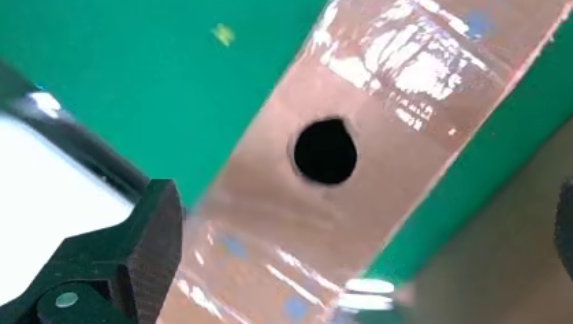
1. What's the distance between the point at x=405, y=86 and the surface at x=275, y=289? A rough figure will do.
7 centimetres.
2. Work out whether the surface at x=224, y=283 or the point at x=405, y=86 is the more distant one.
The surface at x=224, y=283.
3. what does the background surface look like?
plain green surface
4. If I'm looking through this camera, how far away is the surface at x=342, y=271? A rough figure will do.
18 centimetres.
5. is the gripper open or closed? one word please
open
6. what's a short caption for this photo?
taped brown strip with a round hole
